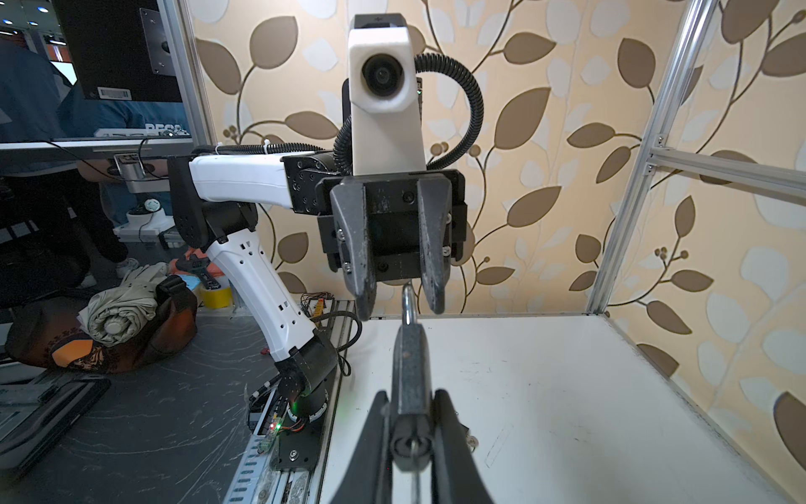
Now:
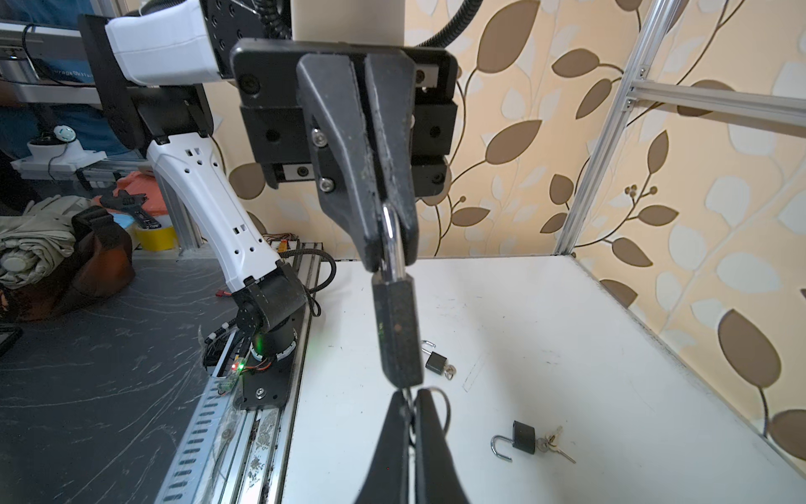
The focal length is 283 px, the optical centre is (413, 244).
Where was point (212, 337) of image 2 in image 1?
[255, 395]
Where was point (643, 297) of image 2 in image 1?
[685, 367]
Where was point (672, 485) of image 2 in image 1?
out of view
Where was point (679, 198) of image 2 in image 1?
[713, 265]
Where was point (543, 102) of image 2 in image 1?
[562, 170]
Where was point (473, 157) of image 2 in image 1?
[495, 221]
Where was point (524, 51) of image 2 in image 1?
[539, 129]
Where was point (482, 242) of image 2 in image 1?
[508, 300]
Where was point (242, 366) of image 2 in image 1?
[279, 425]
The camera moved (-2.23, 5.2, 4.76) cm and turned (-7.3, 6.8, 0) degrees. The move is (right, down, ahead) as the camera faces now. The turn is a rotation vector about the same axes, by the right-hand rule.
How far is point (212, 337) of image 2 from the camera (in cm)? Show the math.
In image 1: (255, 395)
Lens distortion: small, but non-square pixels can throw off triangulation
Estimated depth ≈ 46.6 cm
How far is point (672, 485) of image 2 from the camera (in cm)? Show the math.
In image 1: out of view, so can't triangulate
Estimated depth ≈ 37.3 cm
